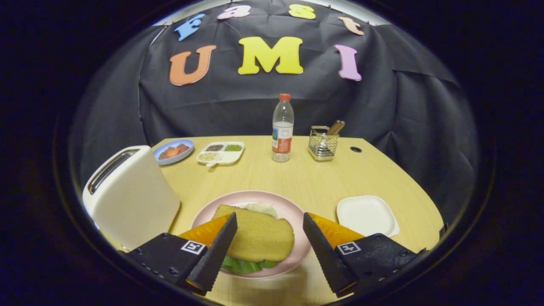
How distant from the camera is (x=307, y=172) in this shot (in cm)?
38.7

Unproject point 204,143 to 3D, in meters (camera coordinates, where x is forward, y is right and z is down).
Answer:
(0.574, -0.331, -0.071)

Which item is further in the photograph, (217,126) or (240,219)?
(217,126)

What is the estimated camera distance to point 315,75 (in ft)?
2.013

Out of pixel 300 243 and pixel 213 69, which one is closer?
pixel 300 243

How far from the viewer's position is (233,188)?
0.313 metres

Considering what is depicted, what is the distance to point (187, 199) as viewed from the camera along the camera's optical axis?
0.259 metres

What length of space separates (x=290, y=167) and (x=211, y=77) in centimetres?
68.6

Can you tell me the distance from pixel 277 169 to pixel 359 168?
0.938 feet

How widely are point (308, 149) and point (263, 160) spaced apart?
0.181m

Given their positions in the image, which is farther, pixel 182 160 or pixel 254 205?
pixel 182 160

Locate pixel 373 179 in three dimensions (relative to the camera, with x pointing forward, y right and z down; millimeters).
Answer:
(344, 307, 84)

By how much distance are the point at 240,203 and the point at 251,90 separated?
25.50 inches

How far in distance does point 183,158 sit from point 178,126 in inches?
16.40

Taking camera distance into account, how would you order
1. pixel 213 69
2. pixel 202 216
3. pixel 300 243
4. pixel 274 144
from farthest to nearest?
1. pixel 213 69
2. pixel 274 144
3. pixel 202 216
4. pixel 300 243

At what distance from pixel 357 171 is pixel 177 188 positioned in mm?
546

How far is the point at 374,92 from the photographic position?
620mm

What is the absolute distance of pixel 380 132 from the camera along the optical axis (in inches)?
29.26

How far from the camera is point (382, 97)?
2.015 ft

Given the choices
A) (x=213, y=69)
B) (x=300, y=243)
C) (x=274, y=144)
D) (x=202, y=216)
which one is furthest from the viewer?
(x=213, y=69)

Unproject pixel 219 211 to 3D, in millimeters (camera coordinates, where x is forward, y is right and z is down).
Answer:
(199, -95, 108)

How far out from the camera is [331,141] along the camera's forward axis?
411mm

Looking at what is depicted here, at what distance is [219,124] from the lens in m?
0.711
